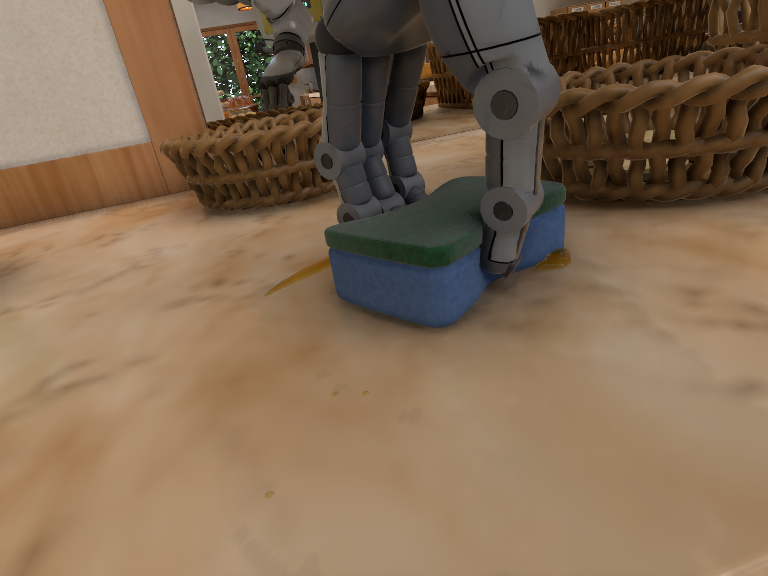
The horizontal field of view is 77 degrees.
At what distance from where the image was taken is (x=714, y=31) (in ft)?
1.395

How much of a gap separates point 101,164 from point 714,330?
584 mm

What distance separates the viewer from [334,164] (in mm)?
211

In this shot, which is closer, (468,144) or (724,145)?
(724,145)

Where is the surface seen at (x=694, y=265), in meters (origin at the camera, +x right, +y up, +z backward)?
(0.122, 0.009, -0.189)

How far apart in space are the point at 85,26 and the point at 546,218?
0.524 meters

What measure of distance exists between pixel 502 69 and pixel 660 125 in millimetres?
129

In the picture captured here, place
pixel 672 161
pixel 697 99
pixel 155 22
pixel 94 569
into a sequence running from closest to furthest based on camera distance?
1. pixel 94 569
2. pixel 697 99
3. pixel 672 161
4. pixel 155 22

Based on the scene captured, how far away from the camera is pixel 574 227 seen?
249mm

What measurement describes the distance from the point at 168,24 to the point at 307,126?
0.260 metres

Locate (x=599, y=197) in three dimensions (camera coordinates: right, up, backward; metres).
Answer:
(0.123, 0.052, -0.274)

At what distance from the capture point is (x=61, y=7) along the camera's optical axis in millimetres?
477

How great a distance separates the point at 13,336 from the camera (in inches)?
9.28

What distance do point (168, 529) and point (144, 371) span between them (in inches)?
3.36

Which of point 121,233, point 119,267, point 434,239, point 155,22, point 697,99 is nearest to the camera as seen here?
point 434,239

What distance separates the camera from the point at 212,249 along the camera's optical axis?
1.052 ft

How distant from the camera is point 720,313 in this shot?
0.155 metres

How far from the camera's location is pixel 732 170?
24.1cm

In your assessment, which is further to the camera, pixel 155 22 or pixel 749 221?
pixel 155 22

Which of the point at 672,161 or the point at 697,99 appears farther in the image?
the point at 672,161

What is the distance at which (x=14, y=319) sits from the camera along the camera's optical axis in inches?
10.15

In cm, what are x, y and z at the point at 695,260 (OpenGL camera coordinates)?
(12.5, 1.1, -19.2)

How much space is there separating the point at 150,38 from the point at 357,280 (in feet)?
1.529
